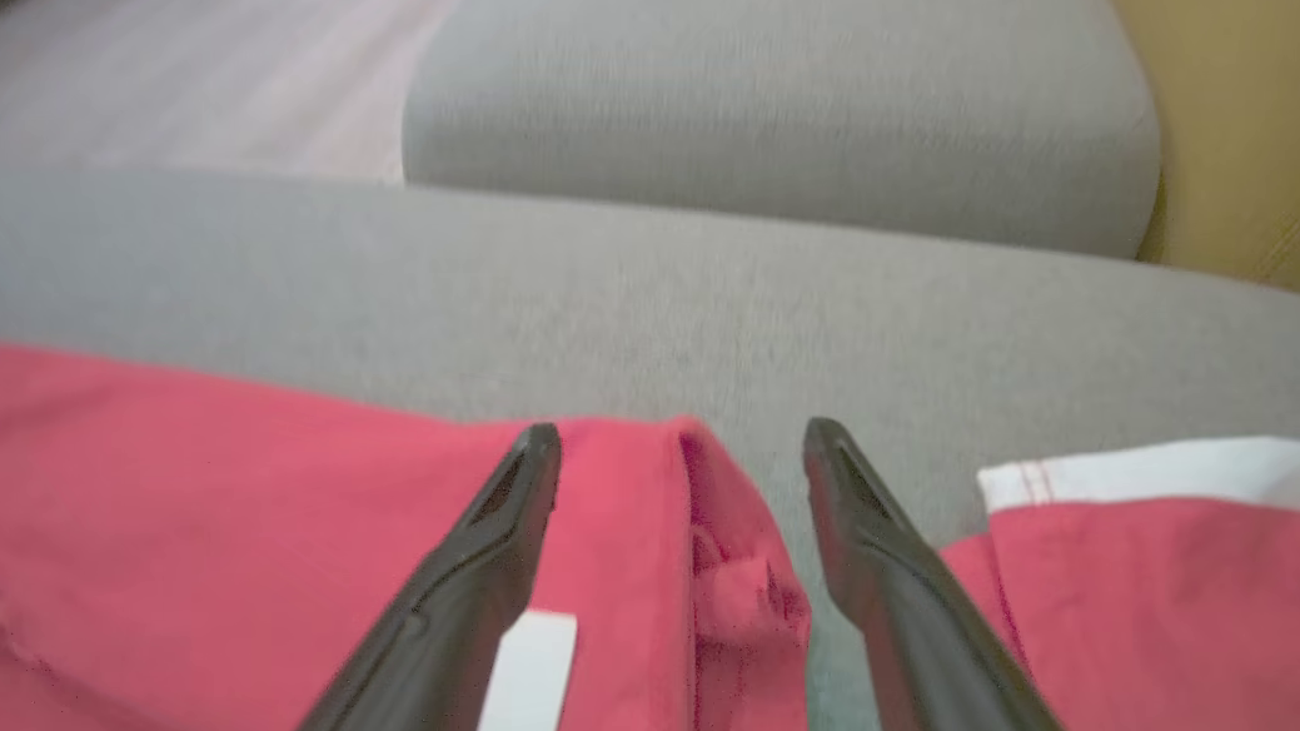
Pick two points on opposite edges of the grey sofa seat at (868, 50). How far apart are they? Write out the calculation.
Real size ≈ 50.6 cm
Endpoints: (459, 7), (1142, 80)
Size in the image = √((1142 - 459)² + (80 - 7)²) = 687 px
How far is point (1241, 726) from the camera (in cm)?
12.6
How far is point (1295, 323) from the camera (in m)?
0.26
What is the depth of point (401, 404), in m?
0.23
